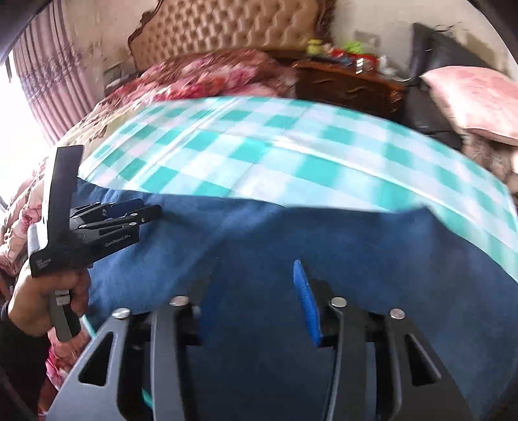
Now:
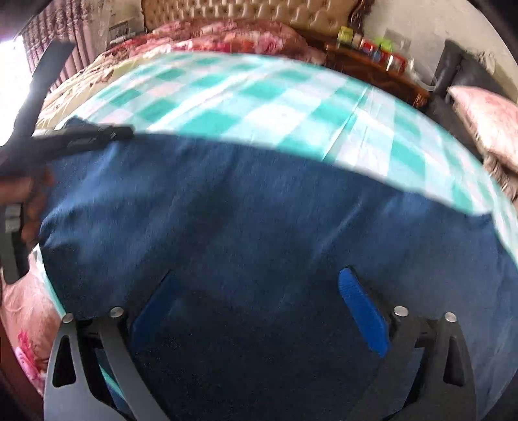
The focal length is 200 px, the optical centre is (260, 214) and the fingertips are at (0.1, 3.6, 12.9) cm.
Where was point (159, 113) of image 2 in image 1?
[133, 173]
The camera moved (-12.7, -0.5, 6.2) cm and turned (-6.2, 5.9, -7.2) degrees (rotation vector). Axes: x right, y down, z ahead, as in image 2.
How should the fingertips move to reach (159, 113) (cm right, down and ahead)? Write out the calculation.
In image 1: (133, 173)
Lens distortion: too large to triangulate
Depth by eye: about 23.6 cm
Right of the camera: about -14.7 cm
Down from the camera: about -14.6 cm
From the fingertips = (right, down, depth) - fingertips = (-14.7, -14.6, 23.6) - (0.1, 3.6, 12.9) = (-14.8, -18.2, 10.7) cm
Would closing now pinch that exact spot? no
